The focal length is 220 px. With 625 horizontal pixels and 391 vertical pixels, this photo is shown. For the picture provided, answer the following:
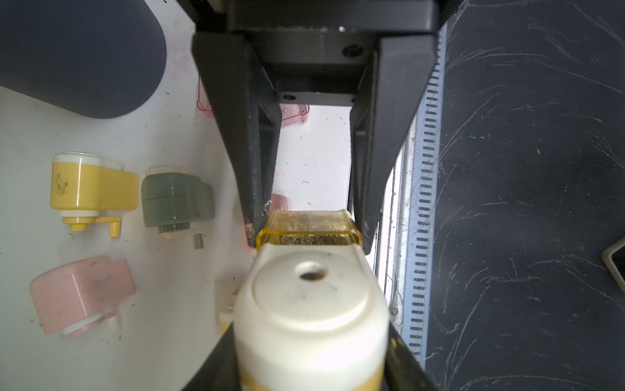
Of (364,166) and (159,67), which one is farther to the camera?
(159,67)

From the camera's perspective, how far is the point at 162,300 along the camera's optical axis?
12.48 inches

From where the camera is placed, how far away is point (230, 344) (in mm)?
61

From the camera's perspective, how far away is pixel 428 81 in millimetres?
74

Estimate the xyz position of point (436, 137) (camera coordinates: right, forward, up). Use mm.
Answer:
(194, 340, 84)

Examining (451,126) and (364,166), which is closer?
(364,166)

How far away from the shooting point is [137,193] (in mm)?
324

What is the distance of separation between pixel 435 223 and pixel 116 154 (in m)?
0.494

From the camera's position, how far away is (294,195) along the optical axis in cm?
33.2

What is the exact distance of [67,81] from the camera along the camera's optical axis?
0.246m

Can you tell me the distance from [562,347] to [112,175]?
673mm

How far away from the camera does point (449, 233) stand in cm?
32.9

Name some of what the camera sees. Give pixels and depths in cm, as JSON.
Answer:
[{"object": "sharpener", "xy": [311, 315], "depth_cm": 5.6}]

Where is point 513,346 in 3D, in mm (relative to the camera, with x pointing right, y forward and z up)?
(298, 319, -208)

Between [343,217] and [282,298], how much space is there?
0.060m

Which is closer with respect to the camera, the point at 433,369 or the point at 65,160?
the point at 65,160

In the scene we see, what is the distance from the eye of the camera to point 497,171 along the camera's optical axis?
33.7 centimetres
